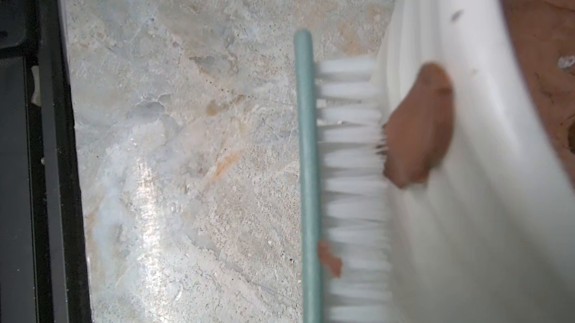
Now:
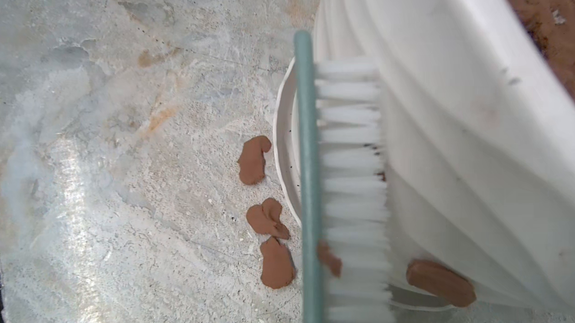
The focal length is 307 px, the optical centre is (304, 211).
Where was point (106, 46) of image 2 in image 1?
[179, 99]
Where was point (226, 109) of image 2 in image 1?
[285, 151]
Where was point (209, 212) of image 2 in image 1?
[269, 254]
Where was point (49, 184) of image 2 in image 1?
[131, 229]
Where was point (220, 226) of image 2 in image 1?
[279, 267]
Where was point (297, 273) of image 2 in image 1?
hidden
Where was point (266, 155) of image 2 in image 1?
hidden
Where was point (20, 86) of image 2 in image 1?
[109, 141]
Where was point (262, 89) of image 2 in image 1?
hidden
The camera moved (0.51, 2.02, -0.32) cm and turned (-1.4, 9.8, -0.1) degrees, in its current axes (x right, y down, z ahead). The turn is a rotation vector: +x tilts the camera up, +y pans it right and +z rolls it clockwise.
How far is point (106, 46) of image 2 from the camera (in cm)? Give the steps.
Same point in image 1: (179, 99)
Lens distortion: small, but non-square pixels can throw off triangulation
Depth ~ 18.8 cm
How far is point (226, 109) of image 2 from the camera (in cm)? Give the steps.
Same point in image 1: (285, 151)
Lens distortion: small, but non-square pixels can throw off triangulation
Depth ~ 20.2 cm
